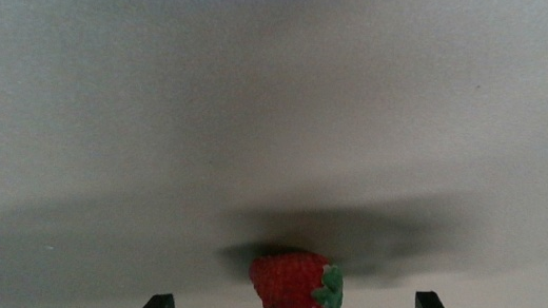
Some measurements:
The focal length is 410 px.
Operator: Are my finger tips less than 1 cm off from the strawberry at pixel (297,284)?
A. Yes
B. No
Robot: B. No
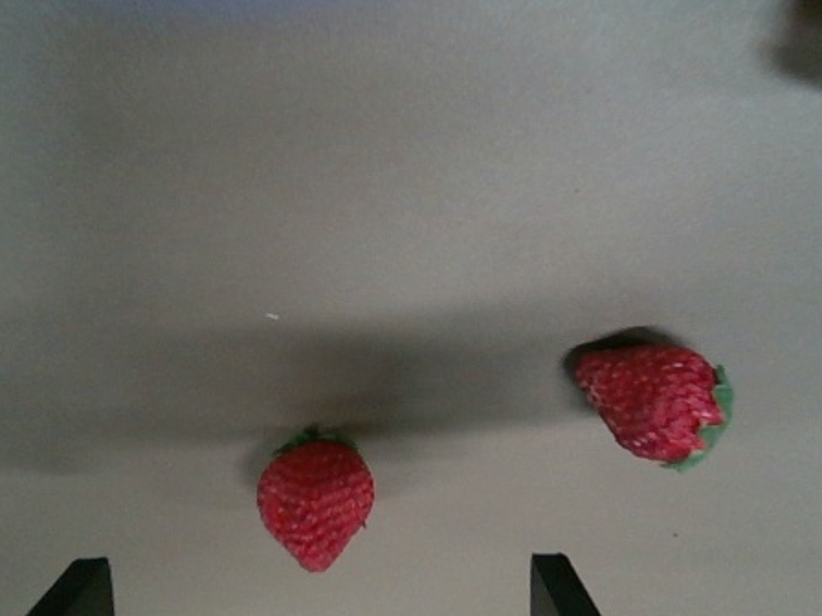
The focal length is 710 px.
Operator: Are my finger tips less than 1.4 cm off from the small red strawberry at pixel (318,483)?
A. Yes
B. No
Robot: B. No
